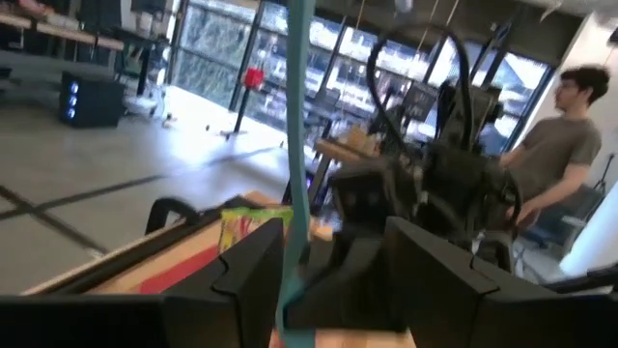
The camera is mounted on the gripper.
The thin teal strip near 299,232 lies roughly 2.1 cm from the fingertips.
